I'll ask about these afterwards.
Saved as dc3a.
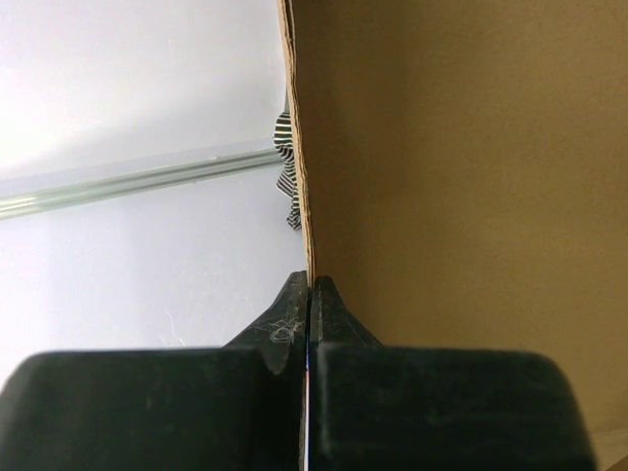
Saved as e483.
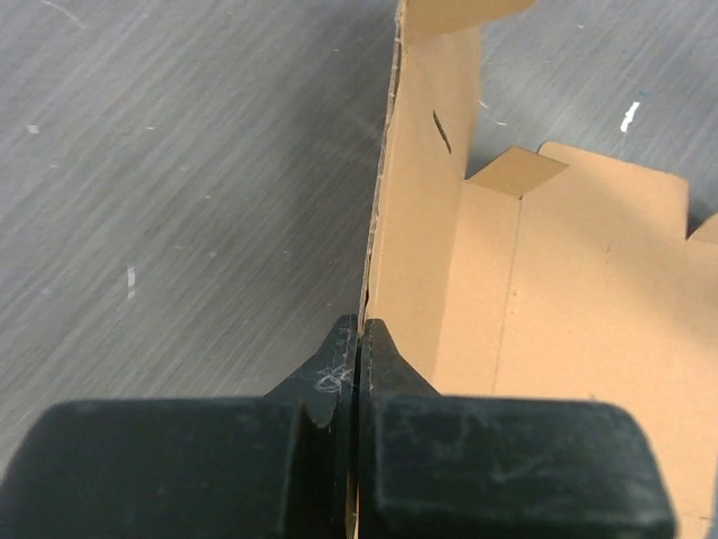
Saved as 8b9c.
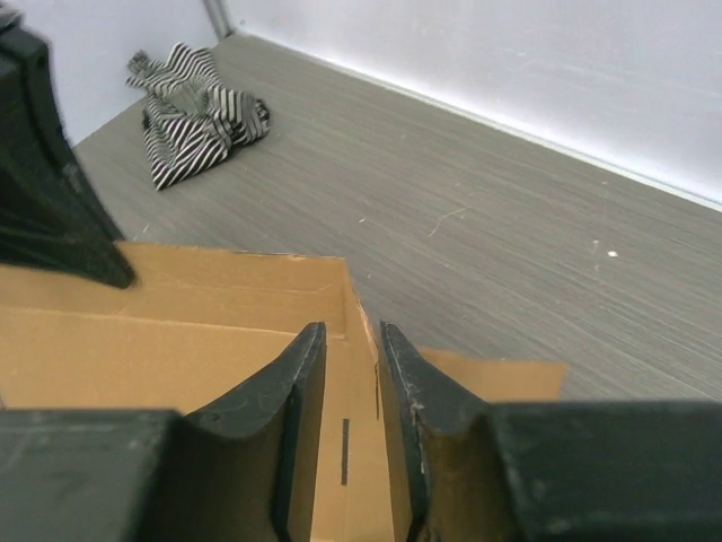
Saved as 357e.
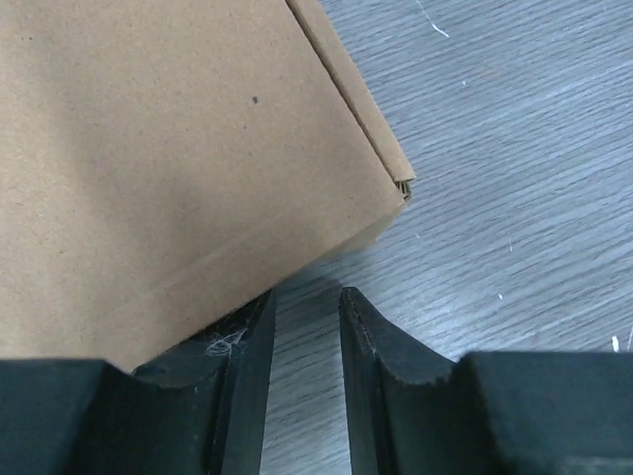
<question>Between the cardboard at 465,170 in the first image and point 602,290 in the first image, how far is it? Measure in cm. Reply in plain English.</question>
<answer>The real-world distance between point 602,290 in the first image and the cardboard at 465,170 in the first image is approximately 11.5 cm.</answer>
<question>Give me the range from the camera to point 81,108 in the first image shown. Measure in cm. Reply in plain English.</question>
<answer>From the lens, point 81,108 in the first image shown is about 66.8 cm away.</answer>
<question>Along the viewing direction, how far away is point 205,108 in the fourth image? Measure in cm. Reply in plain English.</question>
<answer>Relative to the camera, point 205,108 in the fourth image sits at a depth of 10.2 cm.</answer>
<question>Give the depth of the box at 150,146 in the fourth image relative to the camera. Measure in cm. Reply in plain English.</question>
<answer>Judging by eye, the box at 150,146 in the fourth image is 10.1 cm from the camera.</answer>
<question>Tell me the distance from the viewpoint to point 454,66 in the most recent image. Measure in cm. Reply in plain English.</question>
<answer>The range from the camera to point 454,66 in the most recent image is 16.2 cm.</answer>
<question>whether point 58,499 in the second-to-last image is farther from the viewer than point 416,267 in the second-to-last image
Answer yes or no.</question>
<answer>no</answer>
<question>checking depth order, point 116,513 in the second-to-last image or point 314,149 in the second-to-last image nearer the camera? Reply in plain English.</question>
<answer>Of point 116,513 in the second-to-last image and point 314,149 in the second-to-last image, the one in front from the camera's view is point 116,513 in the second-to-last image.</answer>
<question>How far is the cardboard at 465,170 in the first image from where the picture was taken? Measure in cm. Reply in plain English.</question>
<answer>The z-distance from the camera to the cardboard at 465,170 in the first image is 19.4 cm.</answer>
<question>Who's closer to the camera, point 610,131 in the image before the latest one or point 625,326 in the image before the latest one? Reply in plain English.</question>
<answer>When point 610,131 in the image before the latest one and point 625,326 in the image before the latest one are compared by distance to the camera, the closer is point 625,326 in the image before the latest one.</answer>
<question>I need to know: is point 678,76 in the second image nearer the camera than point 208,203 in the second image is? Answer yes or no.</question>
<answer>no</answer>
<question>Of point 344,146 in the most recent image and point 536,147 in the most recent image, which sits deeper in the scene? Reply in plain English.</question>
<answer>Of point 344,146 in the most recent image and point 536,147 in the most recent image, the one sitting further away is point 536,147 in the most recent image.</answer>
